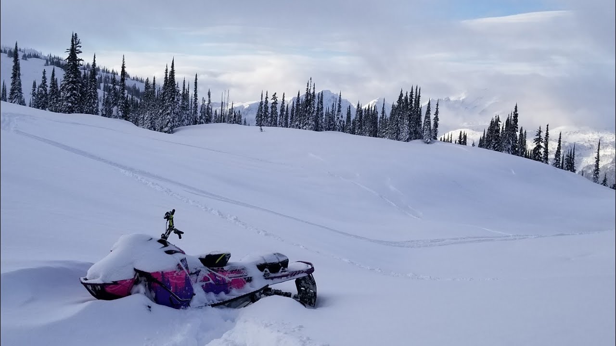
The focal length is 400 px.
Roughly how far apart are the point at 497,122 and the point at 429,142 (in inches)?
919

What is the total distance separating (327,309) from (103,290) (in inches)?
127

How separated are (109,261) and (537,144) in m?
86.7

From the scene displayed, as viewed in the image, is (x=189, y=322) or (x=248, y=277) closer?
(x=189, y=322)

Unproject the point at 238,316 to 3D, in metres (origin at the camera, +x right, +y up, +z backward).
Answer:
(-1.02, -2.12, -5.87)

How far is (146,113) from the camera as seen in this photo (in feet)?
231

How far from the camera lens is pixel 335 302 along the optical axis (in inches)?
266

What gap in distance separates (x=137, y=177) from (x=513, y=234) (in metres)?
21.2

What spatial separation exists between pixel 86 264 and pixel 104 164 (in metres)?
10.8

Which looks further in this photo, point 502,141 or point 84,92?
point 502,141

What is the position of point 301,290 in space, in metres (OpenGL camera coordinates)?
(-0.10, -2.01, -6.79)

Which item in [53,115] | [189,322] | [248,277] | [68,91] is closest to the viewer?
[189,322]

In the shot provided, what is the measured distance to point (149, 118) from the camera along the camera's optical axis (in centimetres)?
6656

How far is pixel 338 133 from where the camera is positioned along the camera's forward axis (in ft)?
183

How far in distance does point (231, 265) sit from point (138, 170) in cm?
1155

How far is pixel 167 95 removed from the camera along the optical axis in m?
60.6

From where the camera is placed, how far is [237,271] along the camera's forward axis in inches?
256

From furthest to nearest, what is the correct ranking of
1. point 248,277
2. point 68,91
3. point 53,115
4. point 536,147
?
point 536,147 → point 68,91 → point 53,115 → point 248,277

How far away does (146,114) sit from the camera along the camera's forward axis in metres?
69.8

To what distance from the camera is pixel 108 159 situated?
16812 millimetres

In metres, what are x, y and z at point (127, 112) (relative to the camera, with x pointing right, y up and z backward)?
(-31.91, 10.66, -70.19)

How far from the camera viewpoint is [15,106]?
27453 mm

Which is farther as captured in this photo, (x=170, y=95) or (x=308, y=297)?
(x=170, y=95)
